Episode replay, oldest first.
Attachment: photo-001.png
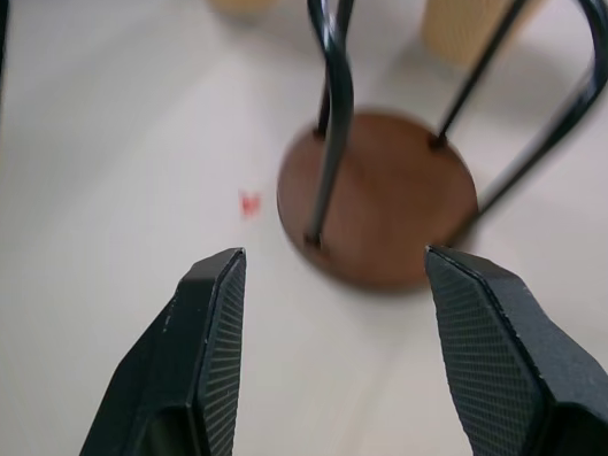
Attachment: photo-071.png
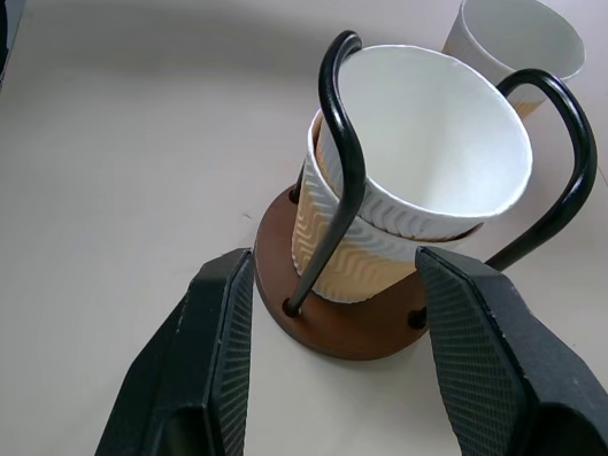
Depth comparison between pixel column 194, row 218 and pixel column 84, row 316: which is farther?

pixel column 194, row 218

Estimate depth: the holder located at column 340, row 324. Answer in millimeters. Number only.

224

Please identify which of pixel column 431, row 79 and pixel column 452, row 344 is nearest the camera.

pixel column 452, row 344

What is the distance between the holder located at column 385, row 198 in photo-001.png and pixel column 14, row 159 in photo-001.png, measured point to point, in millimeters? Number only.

200

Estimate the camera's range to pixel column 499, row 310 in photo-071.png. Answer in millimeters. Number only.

71

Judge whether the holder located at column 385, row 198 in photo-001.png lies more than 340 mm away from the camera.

No

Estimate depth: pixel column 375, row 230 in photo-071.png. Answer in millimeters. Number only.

153

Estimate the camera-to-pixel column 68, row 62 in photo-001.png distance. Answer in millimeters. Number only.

264

